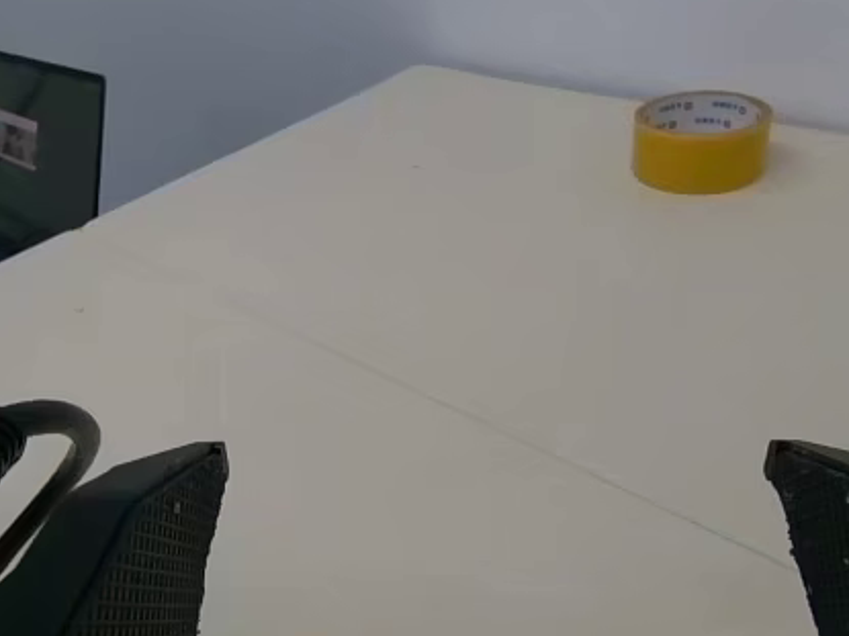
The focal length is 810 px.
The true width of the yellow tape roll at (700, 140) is 0.080 metres.
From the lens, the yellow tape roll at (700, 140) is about 0.487 metres away.
